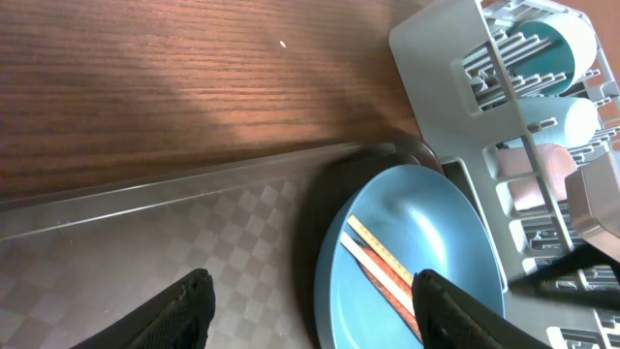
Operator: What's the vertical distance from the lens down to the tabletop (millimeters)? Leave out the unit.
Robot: 212
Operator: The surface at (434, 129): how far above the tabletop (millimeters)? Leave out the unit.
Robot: 20
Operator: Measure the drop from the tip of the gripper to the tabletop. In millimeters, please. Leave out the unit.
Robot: 127
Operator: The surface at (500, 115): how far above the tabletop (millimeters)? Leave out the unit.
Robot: 86
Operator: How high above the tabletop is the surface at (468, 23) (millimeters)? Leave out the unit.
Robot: 90
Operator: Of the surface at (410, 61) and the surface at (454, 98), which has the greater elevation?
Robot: surface at (454, 98)
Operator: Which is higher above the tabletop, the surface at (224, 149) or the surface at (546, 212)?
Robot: surface at (546, 212)
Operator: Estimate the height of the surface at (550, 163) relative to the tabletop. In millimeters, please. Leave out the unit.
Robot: 102
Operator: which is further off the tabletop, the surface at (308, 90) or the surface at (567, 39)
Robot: surface at (567, 39)
